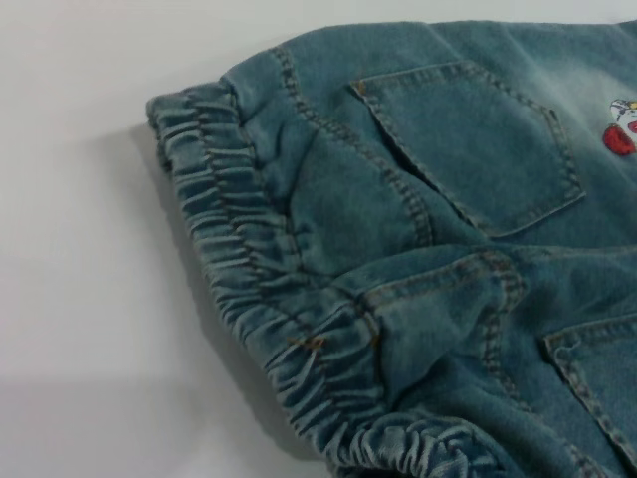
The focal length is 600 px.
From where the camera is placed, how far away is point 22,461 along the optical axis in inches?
8.91

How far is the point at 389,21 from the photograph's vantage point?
46.0 centimetres

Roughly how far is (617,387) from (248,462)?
20.0 centimetres

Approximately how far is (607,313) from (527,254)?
0.200 ft

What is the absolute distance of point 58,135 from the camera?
0.308m

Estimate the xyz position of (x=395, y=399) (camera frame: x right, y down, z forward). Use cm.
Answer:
(3.7, 7.0, 27.0)

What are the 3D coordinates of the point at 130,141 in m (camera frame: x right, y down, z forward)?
(-0.096, -0.053, 0.322)

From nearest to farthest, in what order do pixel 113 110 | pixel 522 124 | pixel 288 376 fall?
pixel 288 376, pixel 113 110, pixel 522 124

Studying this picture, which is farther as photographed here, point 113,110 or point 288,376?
point 113,110

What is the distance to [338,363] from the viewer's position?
26.4cm

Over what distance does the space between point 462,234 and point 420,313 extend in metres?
0.065

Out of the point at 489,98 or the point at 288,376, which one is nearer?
the point at 288,376

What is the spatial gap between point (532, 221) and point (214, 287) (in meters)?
0.210

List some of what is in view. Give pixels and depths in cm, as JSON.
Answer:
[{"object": "pocket", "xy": [468, 159], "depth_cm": 39.3}, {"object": "waist", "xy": [259, 269], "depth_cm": 29.1}]

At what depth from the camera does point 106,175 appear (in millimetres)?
305

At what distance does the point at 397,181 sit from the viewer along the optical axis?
0.326 m

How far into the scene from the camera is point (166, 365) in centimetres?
26.4

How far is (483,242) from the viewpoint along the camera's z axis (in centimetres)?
33.5
